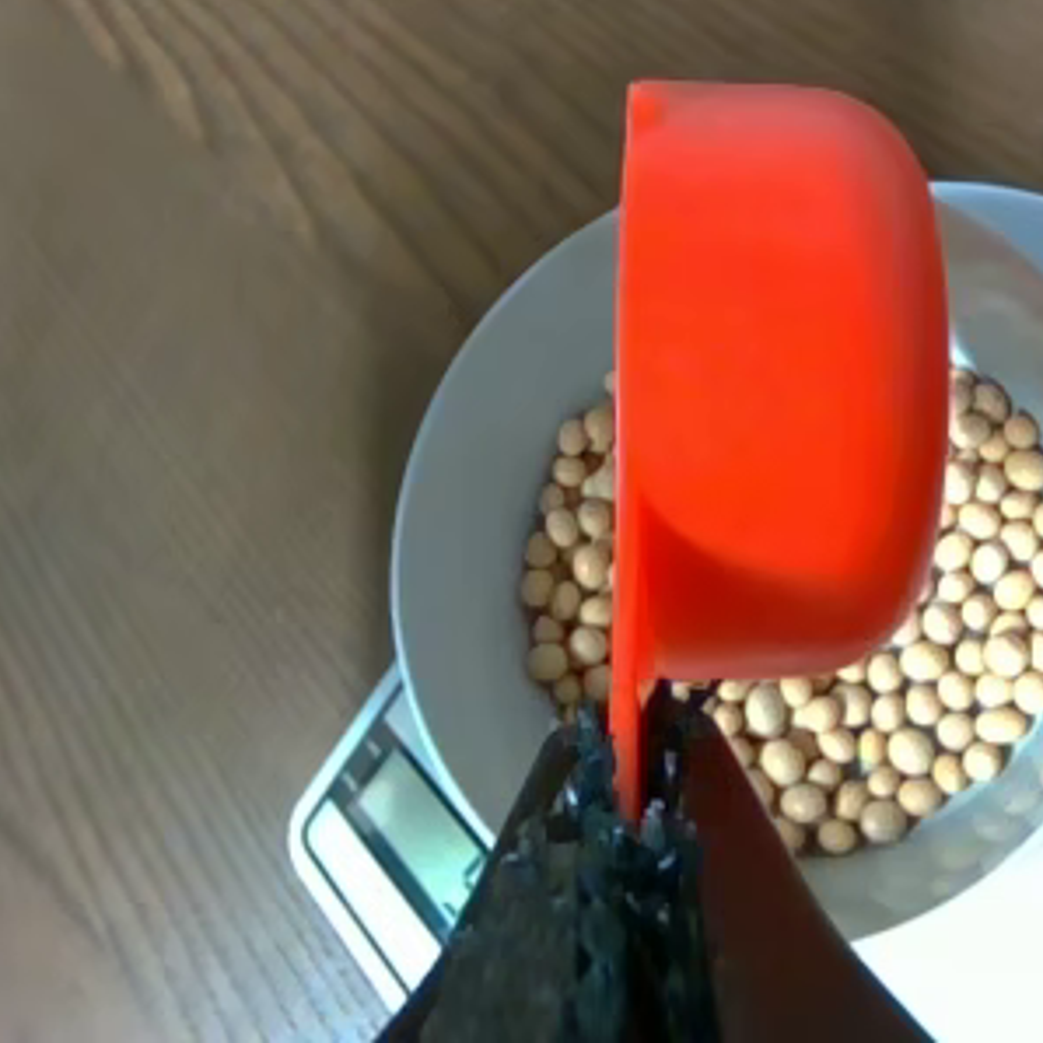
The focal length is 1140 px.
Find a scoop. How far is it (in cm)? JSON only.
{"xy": [778, 320], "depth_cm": 9.1}
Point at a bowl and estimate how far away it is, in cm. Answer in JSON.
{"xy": [523, 379], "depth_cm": 20.7}
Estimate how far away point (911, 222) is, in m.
0.097
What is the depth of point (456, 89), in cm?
33.3
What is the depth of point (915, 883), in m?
0.158
